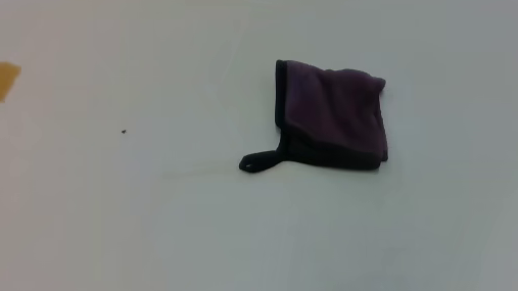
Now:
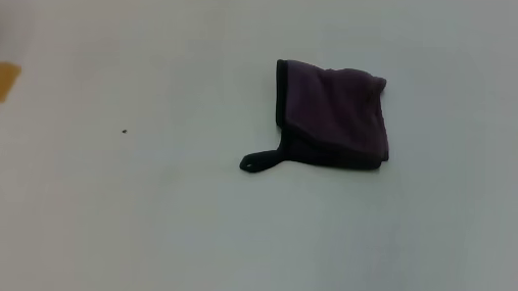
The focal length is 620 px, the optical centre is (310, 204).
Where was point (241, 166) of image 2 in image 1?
[240, 167]
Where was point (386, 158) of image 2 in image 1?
[385, 158]
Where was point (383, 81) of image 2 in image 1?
[382, 81]
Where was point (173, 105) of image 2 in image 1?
[172, 106]
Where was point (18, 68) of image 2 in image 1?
[18, 69]
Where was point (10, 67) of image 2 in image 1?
[10, 68]
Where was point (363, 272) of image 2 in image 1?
[362, 272]
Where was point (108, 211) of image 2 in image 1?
[107, 211]
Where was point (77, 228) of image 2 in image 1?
[75, 228]
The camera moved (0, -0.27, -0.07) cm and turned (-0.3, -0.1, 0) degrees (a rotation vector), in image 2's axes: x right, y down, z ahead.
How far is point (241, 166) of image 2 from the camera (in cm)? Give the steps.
In image 1: (240, 167)
Lens distortion: small
Corrected for the turn = (240, 167) rotated by (0.3, 0.1, 0) degrees = (241, 164)
Parallax in y = 164 - 166 = -2 px, too small to triangulate
Depth by eye ~ 56.8 cm
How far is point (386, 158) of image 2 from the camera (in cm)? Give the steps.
In image 1: (385, 158)
Lens distortion: small
Corrected for the turn = (385, 158) rotated by (0.3, 0.1, 0) degrees = (386, 155)
Parallax in y = 155 - 158 = -3 px, too small to triangulate
Depth by eye ~ 58.2 cm
